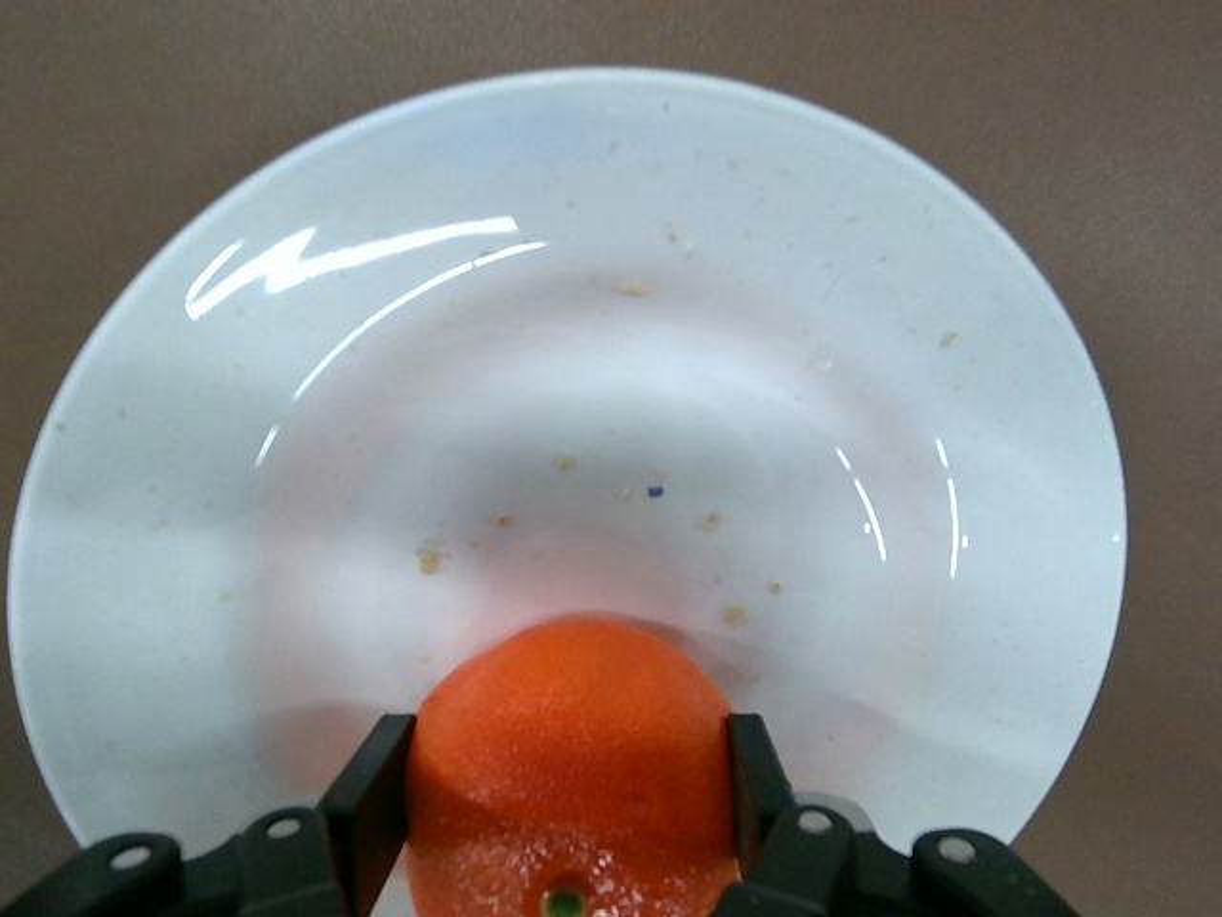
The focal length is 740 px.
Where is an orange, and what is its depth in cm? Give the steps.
Location: (569, 793)
Opposite edges: (409, 766), (728, 766)
Size in the image = 728 - 409 = 319 px
Actual size ≈ 6.1 cm
Depth = focal length × actual size / size in the image = 740 × 6.1 / 319 = 14.2 cm
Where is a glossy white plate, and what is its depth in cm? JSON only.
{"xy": [646, 344], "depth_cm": 15.5}
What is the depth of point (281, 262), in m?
0.129
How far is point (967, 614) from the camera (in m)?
0.163
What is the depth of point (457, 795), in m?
0.133
